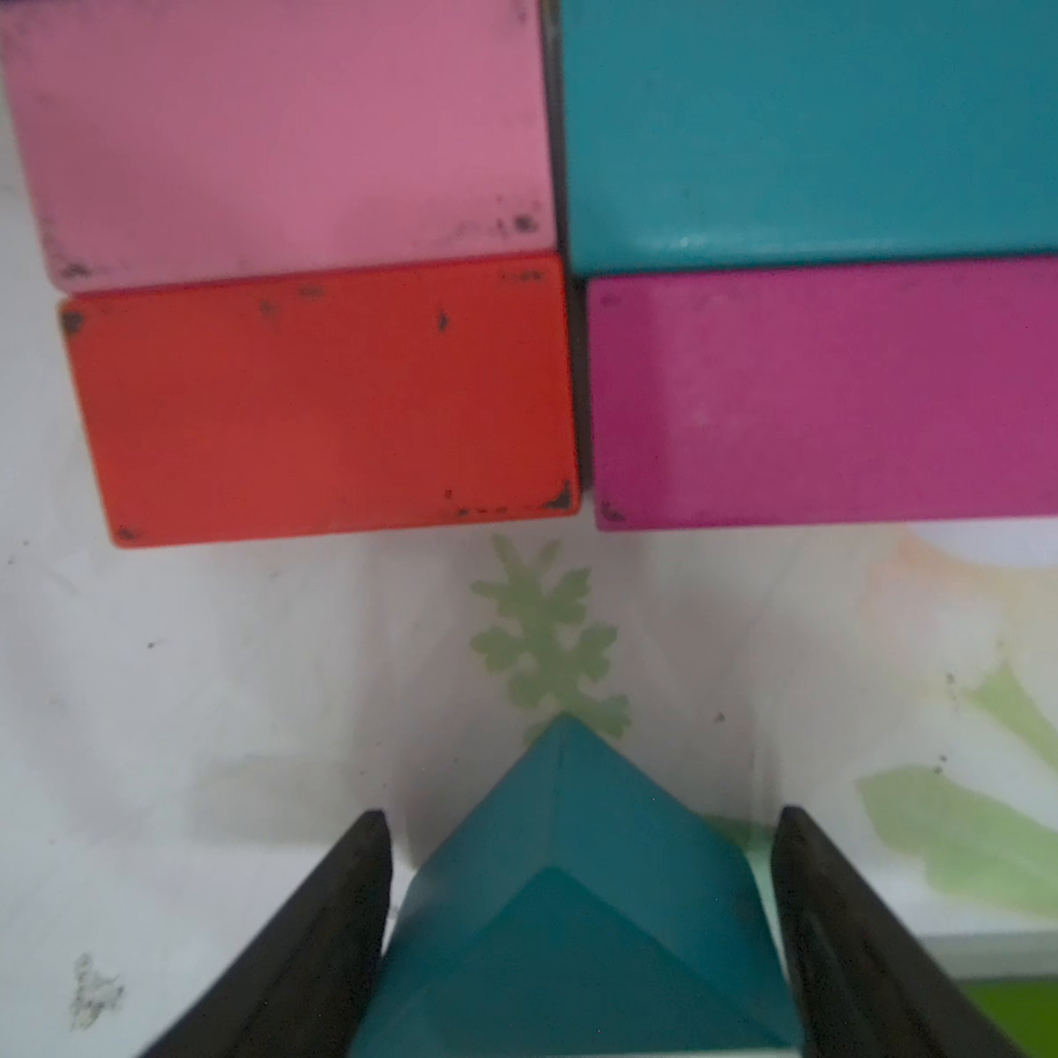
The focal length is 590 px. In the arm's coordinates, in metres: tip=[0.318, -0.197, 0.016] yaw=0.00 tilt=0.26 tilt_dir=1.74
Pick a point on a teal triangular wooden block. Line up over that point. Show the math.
Teal triangular wooden block: at (580, 931)
Where the gripper would land: (588, 847)
Error right in the image ≈ 0.000 m
Error up in the image ≈ 0.010 m (as if seen from straight overhead; perspective puts the point's pixel below the landing spot)
Image right, in the arm's axes = (cos(yaw), sin(yaw)) = (cos(0.00), sin(0.00)) = (1.000, 0.000)
Image up, in the arm's axes = (-sin(yaw), cos(yaw)) = (0.000, 1.000)
Move = error right · image right + error up · image up = 0.000 · (1.000, 0.000) + 0.010 · (0.000, 1.000) = (0.000, 0.010) m
Target = tip + move = (0.318, -0.197) + (0.000, 0.010) = (0.318, -0.187) m
Length of the move = √(0.000² + 0.010²) = 0.010 m
Lined up already (within 0.02 m)? 0.010 < 0.02, so yes
